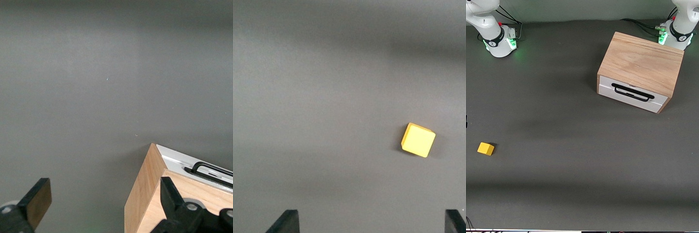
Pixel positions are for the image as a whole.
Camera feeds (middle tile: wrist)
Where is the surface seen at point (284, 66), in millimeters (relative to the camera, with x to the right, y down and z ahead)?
(-130, -102, 534)

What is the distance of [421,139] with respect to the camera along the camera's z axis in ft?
1.488

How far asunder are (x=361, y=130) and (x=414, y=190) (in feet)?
0.563

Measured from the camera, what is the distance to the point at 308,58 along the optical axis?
0.527 meters

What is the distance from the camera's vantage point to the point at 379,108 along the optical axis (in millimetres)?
513

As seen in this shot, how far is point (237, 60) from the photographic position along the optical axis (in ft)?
1.797

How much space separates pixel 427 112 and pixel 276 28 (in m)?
0.350

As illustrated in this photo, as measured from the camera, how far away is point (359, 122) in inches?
20.50

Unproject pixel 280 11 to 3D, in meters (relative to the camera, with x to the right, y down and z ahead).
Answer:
(-0.136, -0.208, 0.528)

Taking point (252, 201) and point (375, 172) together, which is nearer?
point (375, 172)

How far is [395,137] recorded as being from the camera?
20.16 inches

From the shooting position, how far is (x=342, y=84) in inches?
20.49

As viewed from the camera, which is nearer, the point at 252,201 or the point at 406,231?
the point at 406,231

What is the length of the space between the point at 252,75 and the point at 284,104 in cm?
8.8

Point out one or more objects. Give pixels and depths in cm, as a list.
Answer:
- yellow block (417, 141): 45.5 cm

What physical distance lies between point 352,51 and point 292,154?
248mm

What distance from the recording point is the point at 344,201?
53.8 cm
